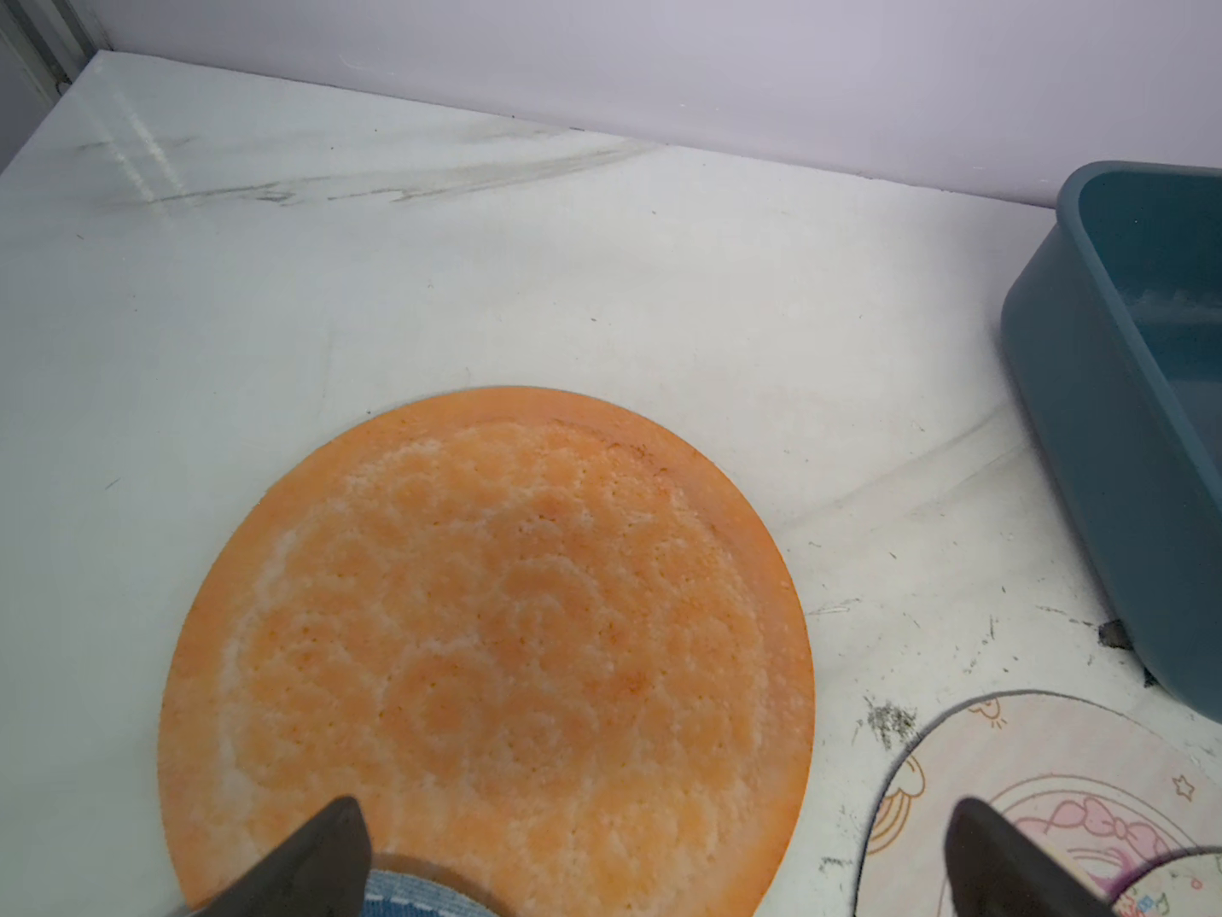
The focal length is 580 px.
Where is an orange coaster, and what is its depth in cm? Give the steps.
Position in the image: (487, 638)
Endpoints: (196, 596), (809, 772)
Apparent size = √((809 − 196)² + (772 − 596)²) = 638 px
Actual size ≈ 21.2 cm
Distance from the camera = focal length × actual size ÷ apparent size = 580 × 21.2 ÷ 638 = 19.3 cm
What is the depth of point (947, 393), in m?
0.292
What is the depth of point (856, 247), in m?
0.333
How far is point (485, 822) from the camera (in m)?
0.176
